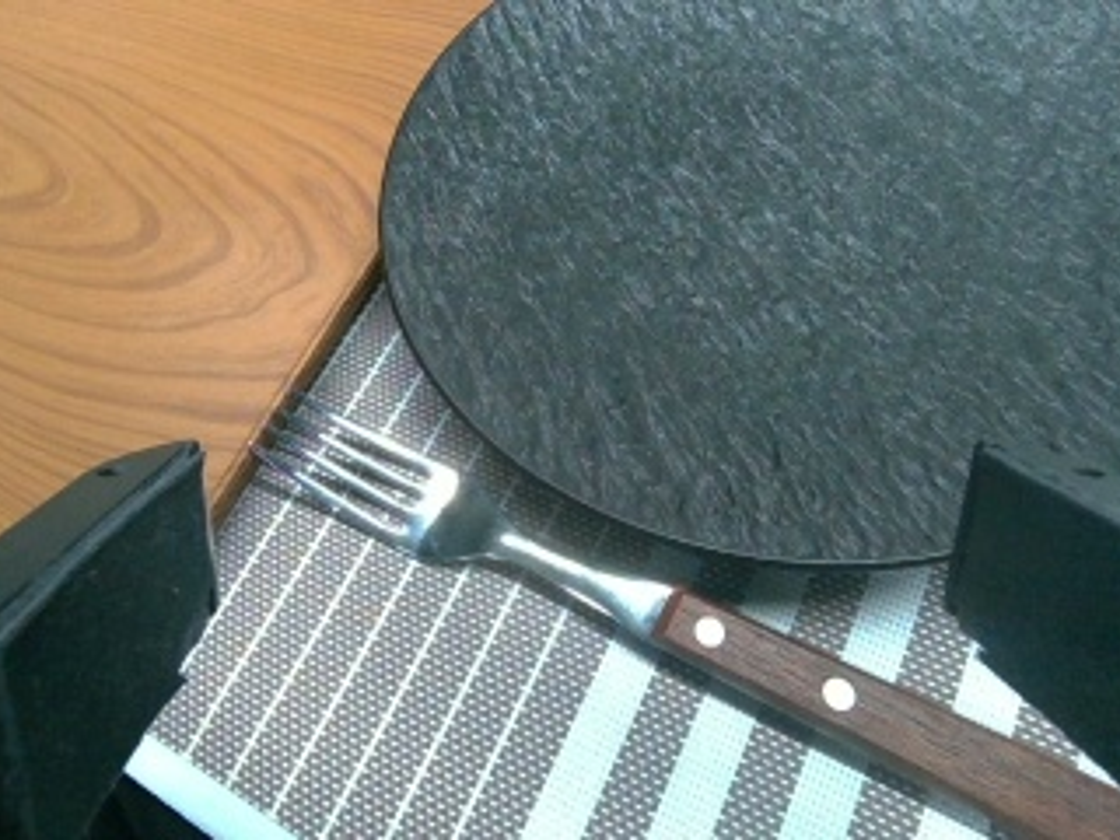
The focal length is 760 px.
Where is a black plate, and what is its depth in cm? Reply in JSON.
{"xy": [810, 243], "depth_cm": 19.6}
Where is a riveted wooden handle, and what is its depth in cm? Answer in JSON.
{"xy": [1016, 782], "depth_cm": 14.2}
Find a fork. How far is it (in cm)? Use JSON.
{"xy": [386, 488], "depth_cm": 19.5}
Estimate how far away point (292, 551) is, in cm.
19.3
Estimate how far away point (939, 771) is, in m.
0.145
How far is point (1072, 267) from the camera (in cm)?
18.0
